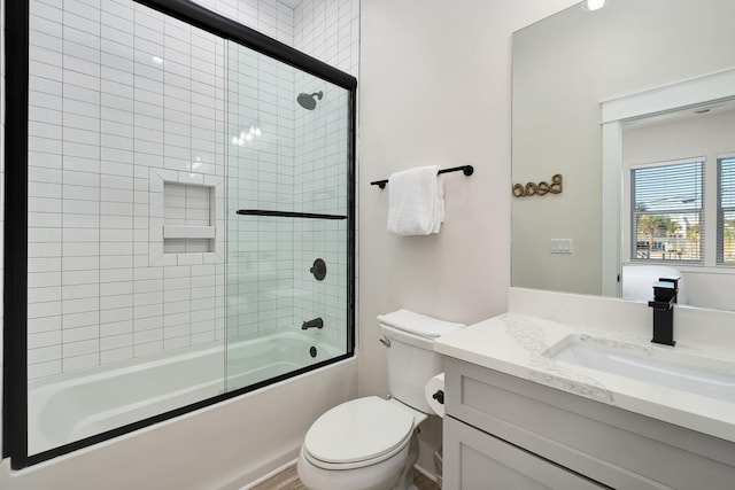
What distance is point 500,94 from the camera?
1.29 meters

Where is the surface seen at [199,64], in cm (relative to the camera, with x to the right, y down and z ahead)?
(-105, -113, 199)

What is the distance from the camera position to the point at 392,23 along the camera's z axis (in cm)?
172

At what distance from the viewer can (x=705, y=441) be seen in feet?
1.83

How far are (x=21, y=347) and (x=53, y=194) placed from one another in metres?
0.90

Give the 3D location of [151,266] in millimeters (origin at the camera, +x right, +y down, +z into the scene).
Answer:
(-1255, 126, 1850)

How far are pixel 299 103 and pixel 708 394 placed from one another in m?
1.98

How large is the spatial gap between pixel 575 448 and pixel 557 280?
62 cm

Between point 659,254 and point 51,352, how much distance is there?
259 centimetres

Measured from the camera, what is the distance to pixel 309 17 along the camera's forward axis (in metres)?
2.31

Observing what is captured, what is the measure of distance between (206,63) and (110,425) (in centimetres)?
206

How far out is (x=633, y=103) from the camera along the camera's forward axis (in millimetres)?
1012

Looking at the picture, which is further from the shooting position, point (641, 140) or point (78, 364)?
point (78, 364)

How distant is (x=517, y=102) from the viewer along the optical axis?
1.24 metres

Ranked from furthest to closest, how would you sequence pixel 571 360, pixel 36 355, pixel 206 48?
pixel 206 48 > pixel 36 355 > pixel 571 360

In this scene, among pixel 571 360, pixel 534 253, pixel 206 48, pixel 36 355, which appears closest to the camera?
pixel 571 360

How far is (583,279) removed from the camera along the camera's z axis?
1.11 m

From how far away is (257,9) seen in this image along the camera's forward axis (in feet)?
7.36

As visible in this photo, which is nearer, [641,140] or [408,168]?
[641,140]

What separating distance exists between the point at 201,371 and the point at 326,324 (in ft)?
2.60

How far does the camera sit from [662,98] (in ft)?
3.16

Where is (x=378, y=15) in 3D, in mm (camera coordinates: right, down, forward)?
(62, -1297, 1802)

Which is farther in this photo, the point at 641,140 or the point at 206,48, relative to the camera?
the point at 206,48
